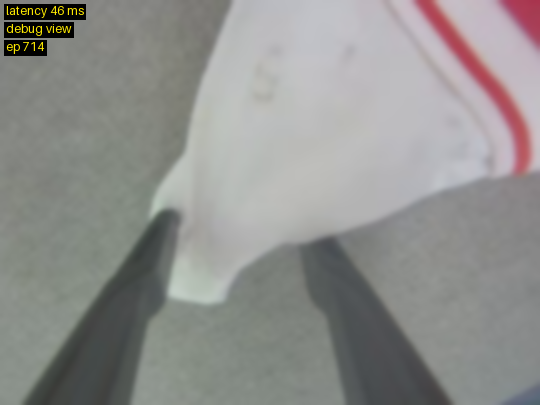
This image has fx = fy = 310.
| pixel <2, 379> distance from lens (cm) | 14.8 |
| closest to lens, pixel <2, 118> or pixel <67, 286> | pixel <2, 118> |
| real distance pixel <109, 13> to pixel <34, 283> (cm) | 11.3 |
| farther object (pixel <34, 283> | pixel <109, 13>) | pixel <34, 283> |
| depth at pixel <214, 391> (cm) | 14.8 |
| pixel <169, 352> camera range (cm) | 13.9 |
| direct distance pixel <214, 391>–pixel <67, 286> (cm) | 8.3 |
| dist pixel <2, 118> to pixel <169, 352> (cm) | 11.6 |
